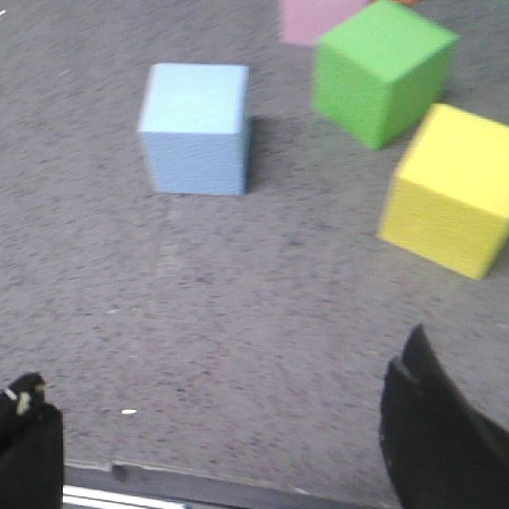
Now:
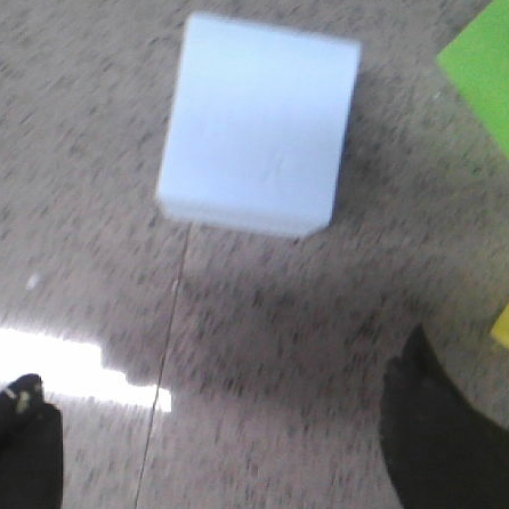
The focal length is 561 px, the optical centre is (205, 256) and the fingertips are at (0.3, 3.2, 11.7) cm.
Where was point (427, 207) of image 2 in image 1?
[323, 175]
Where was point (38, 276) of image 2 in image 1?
[74, 229]
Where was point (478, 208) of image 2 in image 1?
[356, 173]
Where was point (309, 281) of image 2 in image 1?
[251, 218]
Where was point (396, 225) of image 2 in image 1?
[305, 186]
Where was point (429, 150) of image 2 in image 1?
[317, 148]
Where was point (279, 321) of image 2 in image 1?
[232, 241]
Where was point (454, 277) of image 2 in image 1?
[349, 211]
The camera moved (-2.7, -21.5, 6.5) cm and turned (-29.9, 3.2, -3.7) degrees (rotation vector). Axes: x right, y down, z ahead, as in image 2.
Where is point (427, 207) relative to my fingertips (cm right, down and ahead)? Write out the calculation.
Match in image 1: (323, 175)
Lens distortion: small
With the camera's turn undone = (323, 175) rotated by (29.9, -3.2, 3.7) degrees = (332, -170)
Parallax in y = -170 − 207 = -377 px
Pixels from centre = -170 − 256 = -426 px
Depth = (focal length × move down − pixels from centre × move ahead) ÷ parallax = (561 × (-21.5) − (-426) × 6.5) ÷ (-377) = (-12061.5 − (-2769)) ÷ (-377) = -9292.5 ÷ (-377) = 24.6 cm
Right of the camera = (x − centre x) × depth ÷ focal length = (427 − 205) × 24.6 ÷ 561 = 9.7 cm
Down from the camera = (y − centre y) × depth ÷ focal length = (207 − 256) × 24.6 ÷ 561 = -2.1 cm
From the fingertips = (right, down, depth) − fingertips = (9.7, -2.1, 24.6) − (0.3, 3.2, 11.7) = (9.4, -5.3, 12.9) cm
Between the fingers? no
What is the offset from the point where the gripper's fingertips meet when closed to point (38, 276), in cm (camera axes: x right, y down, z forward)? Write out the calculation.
Match in image 1: (74, 229)
Lens distortion: small
With the camera's turn undone = (74, 229) rotated by (29.9, -3.2, 3.7) degrees = (24, -119)
Parallax in y = -119 − 276 = -395 px
Pixels from centre = -119 − 256 = -375 px
Depth = (focal length × move down − pixels from centre × move ahead) ÷ parallax = (561 × (-21.5) − (-375) × 6.5) ÷ (-395) = (-12061.5 − (-2437.5)) ÷ (-395) = -9624 ÷ (-395) = 24.4 cm
Right of the camera = (x − centre x) × depth ÷ focal length = (38 − 205) × 24.4 ÷ 561 = -7.3 cm
Down from the camera = (y − centre y) × depth ÷ focal length = (276 − 256) × 24.4 ÷ 561 = 0.9 cm
From the fingertips = (right, down, depth) − fingertips = (-7.3, 0.9, 24.4) − (0.3, 3.2, 11.7) = (-7.6, -2.3, 12.7) cm
Between the fingers? no
